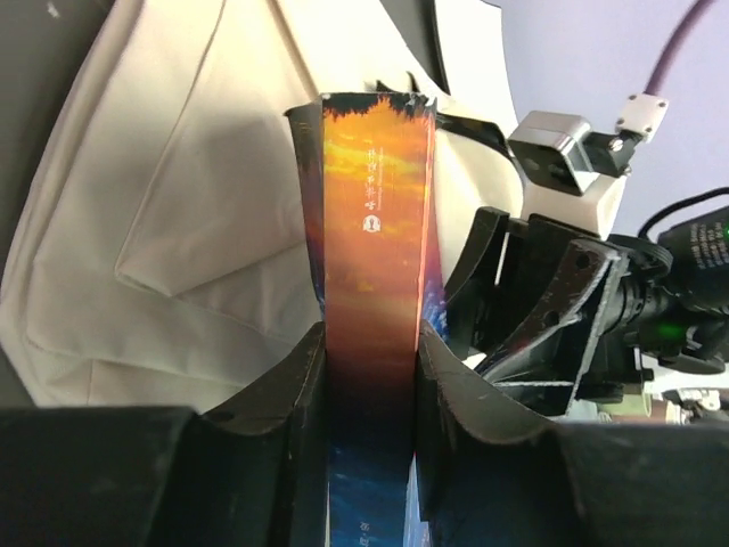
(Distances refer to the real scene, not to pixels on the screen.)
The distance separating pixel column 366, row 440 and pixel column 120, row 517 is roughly 10 cm.
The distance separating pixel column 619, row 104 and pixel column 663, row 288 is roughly 49 cm.
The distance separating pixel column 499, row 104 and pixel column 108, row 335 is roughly 59 cm.
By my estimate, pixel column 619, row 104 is 65 cm from the camera.
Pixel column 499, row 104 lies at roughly 63 cm from the camera.
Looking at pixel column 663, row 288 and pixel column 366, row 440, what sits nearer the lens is pixel column 366, row 440.
